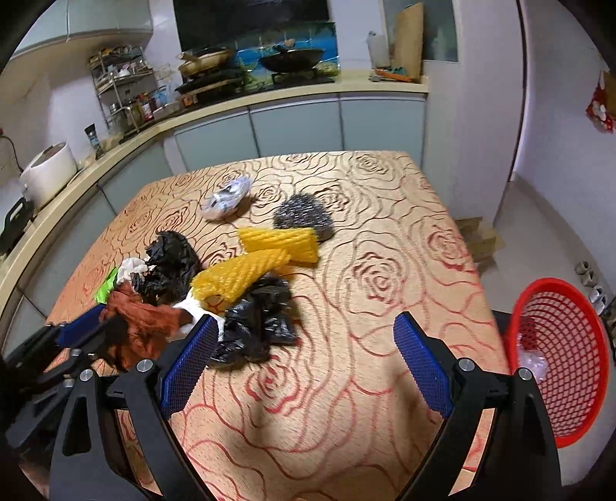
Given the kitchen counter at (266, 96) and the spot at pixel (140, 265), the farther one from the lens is the kitchen counter at (266, 96).
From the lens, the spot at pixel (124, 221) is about 15.6in away.
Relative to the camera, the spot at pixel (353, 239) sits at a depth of 10.3in.
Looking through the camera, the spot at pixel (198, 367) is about 3.4in away.
